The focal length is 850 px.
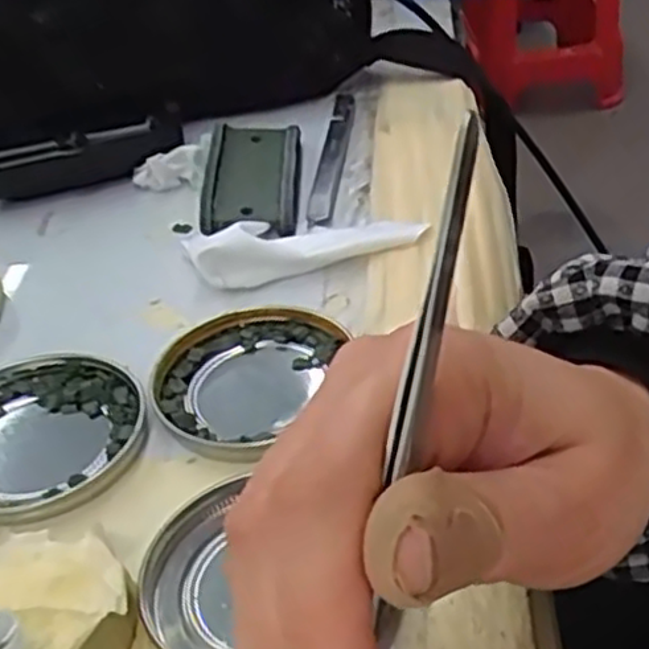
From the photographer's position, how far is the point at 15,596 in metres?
0.238

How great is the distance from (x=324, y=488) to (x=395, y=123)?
1.241 ft

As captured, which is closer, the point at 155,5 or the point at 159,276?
the point at 159,276

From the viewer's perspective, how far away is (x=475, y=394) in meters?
0.160

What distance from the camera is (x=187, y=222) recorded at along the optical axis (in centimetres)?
44.4

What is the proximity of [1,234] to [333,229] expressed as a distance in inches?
6.73

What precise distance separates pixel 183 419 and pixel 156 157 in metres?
0.186

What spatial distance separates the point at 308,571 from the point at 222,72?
0.424 meters

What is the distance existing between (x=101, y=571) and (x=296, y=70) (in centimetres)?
37.4

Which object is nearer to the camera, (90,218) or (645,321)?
(645,321)

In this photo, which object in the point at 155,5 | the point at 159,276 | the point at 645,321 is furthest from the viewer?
the point at 155,5

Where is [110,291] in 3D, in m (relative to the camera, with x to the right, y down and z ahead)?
(-0.102, -0.014, 0.437)

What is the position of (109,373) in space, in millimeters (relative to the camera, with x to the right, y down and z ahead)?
(-83, 21, 348)

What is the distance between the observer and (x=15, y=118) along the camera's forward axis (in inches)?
19.51

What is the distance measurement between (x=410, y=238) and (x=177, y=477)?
0.157 meters

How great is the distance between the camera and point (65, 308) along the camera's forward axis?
43.6 cm

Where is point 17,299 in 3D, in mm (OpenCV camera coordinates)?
(-144, -10, 434)

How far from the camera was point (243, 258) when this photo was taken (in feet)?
1.272

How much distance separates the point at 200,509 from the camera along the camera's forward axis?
0.288m

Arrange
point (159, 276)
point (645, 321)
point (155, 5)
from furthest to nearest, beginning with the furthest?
point (155, 5) > point (159, 276) > point (645, 321)

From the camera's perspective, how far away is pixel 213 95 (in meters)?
0.518

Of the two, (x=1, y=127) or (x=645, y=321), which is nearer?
(x=645, y=321)

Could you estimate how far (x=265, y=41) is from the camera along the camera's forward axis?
0.517 meters
